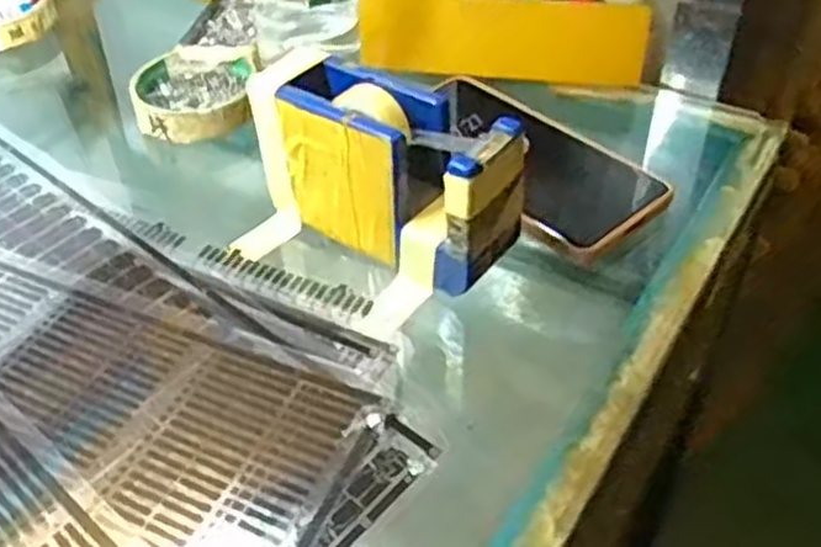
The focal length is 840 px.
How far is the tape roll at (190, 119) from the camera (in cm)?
55.2
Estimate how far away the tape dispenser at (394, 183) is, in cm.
41.6
